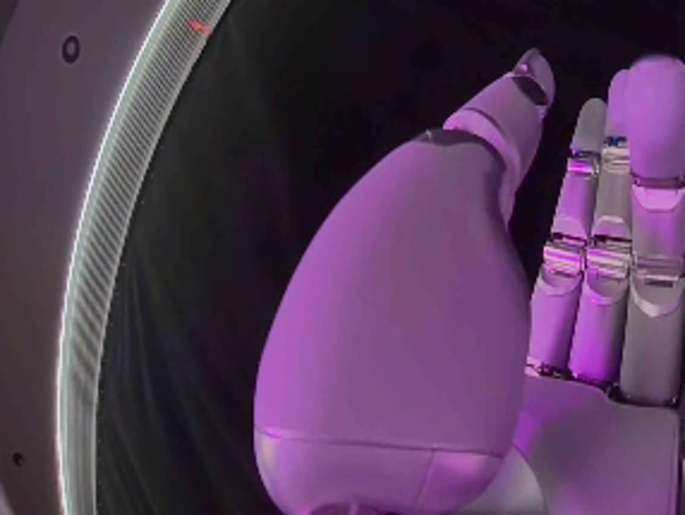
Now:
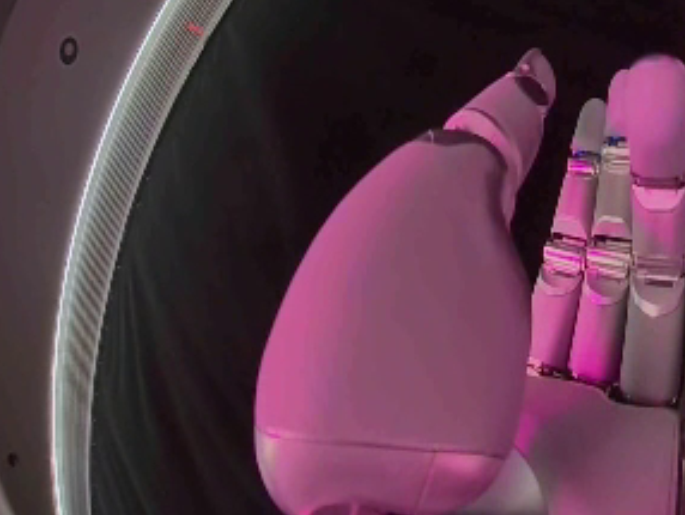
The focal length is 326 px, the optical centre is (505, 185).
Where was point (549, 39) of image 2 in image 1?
[551, 32]
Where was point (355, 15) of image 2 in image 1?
[357, 9]
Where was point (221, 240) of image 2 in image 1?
[224, 236]
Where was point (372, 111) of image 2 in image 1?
[374, 104]
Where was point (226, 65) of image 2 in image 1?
[228, 62]
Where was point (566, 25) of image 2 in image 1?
[568, 16]
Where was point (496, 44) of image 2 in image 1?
[498, 36]
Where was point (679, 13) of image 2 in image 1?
[681, 3]
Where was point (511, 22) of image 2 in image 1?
[513, 14]
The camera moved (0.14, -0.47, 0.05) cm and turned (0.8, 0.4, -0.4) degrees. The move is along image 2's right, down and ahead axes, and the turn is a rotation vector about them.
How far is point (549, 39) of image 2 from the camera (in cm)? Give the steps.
In image 1: (551, 32)
Lens distortion: too large to triangulate
Depth by eye ≈ 70.0 cm
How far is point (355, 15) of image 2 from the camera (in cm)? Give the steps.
In image 1: (357, 9)
Lens distortion: too large to triangulate
Depth by eye ≈ 81.1 cm
